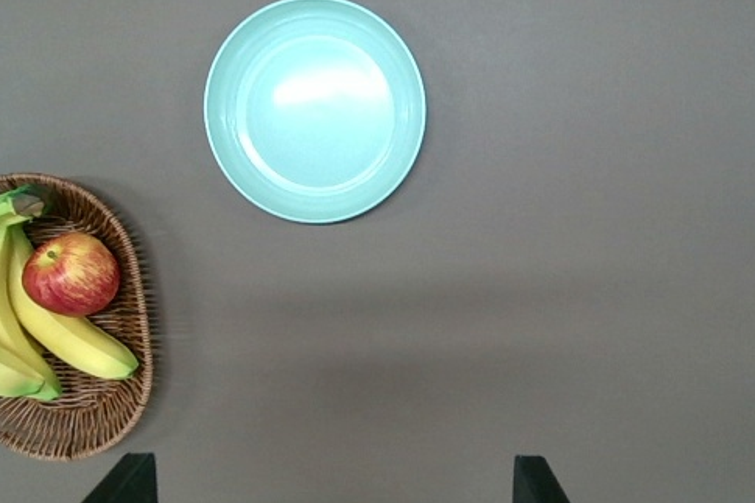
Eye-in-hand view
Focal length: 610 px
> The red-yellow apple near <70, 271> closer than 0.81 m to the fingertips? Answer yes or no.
yes
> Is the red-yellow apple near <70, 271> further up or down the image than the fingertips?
up
